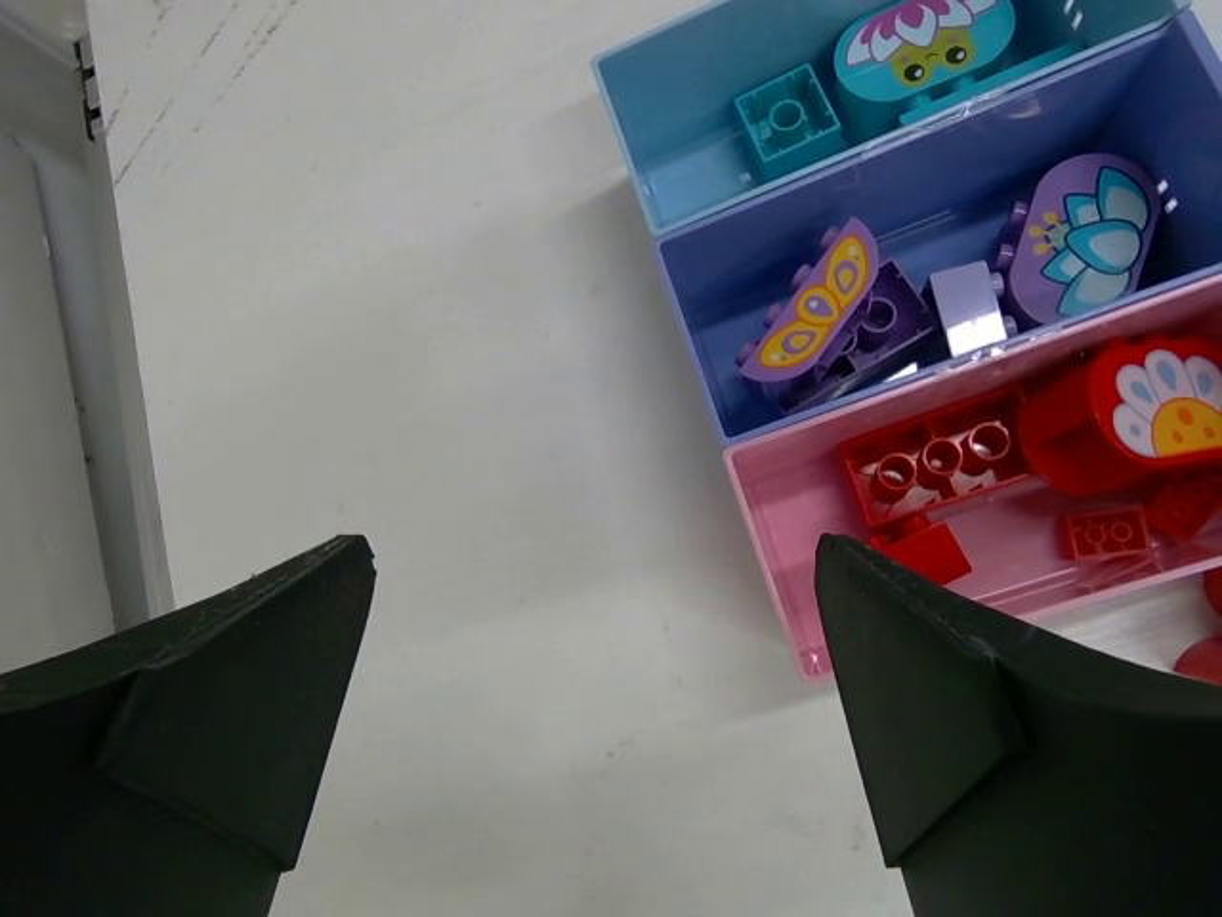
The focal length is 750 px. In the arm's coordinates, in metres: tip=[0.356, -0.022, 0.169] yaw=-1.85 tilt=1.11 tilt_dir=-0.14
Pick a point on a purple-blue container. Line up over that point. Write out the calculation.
Purple-blue container: pixel (936, 191)
Going straight down, the gripper lands at: (710, 585)
Error right in the image ~ 0.092 m
Error up in the image ~ 0.137 m
Image right, in the arm's axes = (cos(yaw), sin(yaw)) = (cos(-1.85), sin(-1.85)) = (-0.276, -0.961)
Image up, in the arm's axes = (-sin(yaw), cos(yaw)) = (0.961, -0.276)
Move = error right * image right + error up * image up = 0.092 * (-0.276, -0.961) + 0.137 * (0.961, -0.276) = (0.106, -0.126) m
Target = tip + move = (0.356, -0.022) + (0.106, -0.126) = (0.462, -0.148) m
Distance to move = sqrt(0.106**2 + (-0.126)**2) = 0.165 m
Lined up before the move (within 0.02 m)? 0.165 >= 0.02, so no
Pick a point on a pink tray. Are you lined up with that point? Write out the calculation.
Pink tray: pixel (791, 482)
Going straight down, the gripper lands at: (710, 585)
Error right in the image ~ 0.034 m
Error up in the image ~ 0.038 m
Image right, in the arm's axes = (cos(yaw), sin(yaw)) = (cos(-1.85), sin(-1.85)) = (-0.276, -0.961)
Image up, in the arm's axes = (-sin(yaw), cos(yaw)) = (0.961, -0.276)
Move = error right * image right + error up * image up = 0.034 * (-0.276, -0.961) + 0.038 * (0.961, -0.276) = (0.027, -0.043) m
Target = tip + move = (0.356, -0.022) + (0.027, -0.043) = (0.383, -0.065) m
Distance to move = sqrt(0.027**2 + (-0.043)**2) = 0.051 m
Lined up (within 0.02 m)? 0.051 >= 0.02, so no
